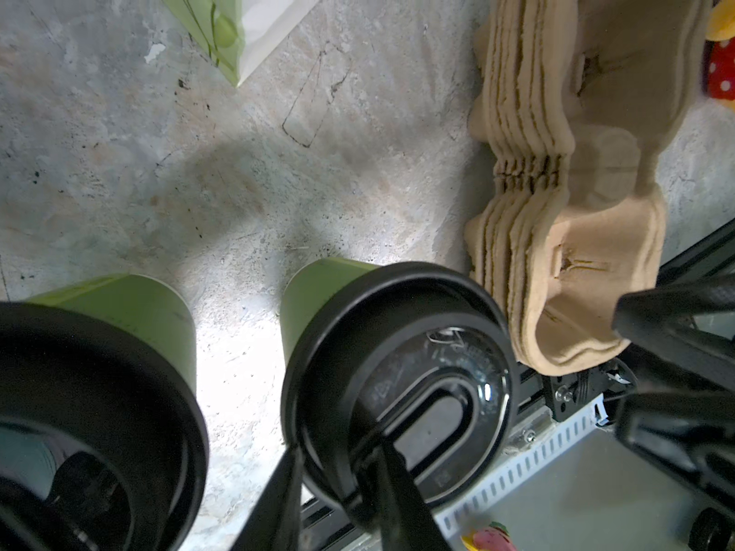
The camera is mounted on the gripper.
Which sits further from the lens, the black lid at (399, 381) or the spot at (313, 531)? the spot at (313, 531)
Which sits further from the lens, the spot at (239, 218) or the spot at (479, 413)? the spot at (239, 218)
Which sits further from the lens, the spot at (111, 459) or the spot at (194, 165)? the spot at (194, 165)
What's the 3D distance the black lid at (399, 381) to the spot at (313, 531)? Give it in centimetres. 22.5 cm
how far away is the spot at (475, 424) from the camera in this shot
Give it in centimetres. 10.4 cm
Depth to the spot at (411, 467), please. Give it in centimetres. 9.8 cm
